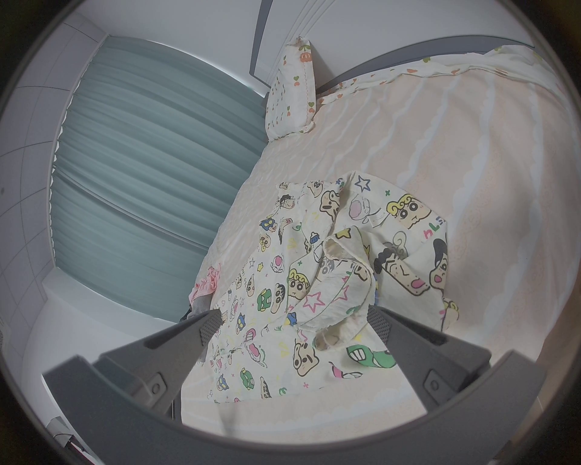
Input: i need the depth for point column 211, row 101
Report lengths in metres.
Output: Approximately 1.084 metres.
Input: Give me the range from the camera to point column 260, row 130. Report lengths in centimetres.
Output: Its depth is about 137.7 centimetres.
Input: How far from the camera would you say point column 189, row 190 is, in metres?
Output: Estimated at 1.370 metres.
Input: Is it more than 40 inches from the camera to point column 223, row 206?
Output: yes
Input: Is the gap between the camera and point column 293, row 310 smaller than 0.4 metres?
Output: yes
